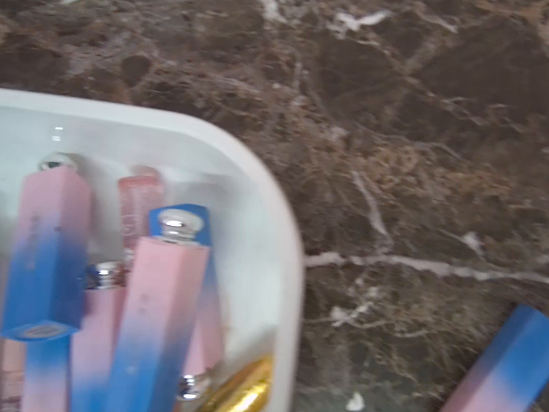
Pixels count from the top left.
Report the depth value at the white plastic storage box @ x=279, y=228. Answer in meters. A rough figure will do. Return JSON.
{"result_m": 0.11}
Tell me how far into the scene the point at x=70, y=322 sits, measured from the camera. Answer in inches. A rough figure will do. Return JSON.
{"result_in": 6}
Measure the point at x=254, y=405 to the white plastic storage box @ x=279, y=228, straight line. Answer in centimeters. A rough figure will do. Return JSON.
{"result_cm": 9}
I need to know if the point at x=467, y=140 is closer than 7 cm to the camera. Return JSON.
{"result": false}
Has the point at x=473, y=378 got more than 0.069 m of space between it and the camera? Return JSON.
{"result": true}
